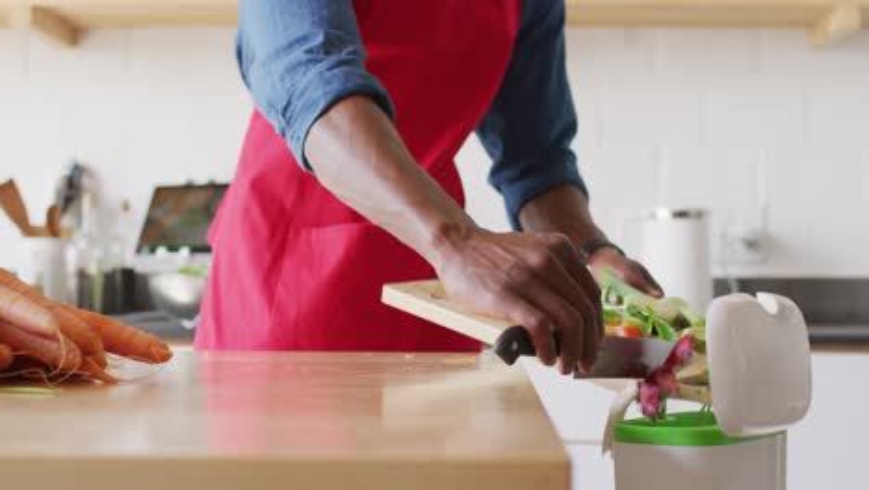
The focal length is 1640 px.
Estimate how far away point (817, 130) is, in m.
3.323
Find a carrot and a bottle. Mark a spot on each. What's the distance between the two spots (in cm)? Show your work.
Carrot: pixel (127, 338), depth ≈ 143.9 cm
Bottle: pixel (88, 257), depth ≈ 335.7 cm
Offset in the image plane ≈ 44.2 cm
Depth offset = 335.7 − 143.9 = 191.8 cm
Total distance = √(offset in the image plane² + depth offset²) = √(44.2² + 191.8²) = 196.8 cm
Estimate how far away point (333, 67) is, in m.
1.452
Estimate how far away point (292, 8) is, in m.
1.517
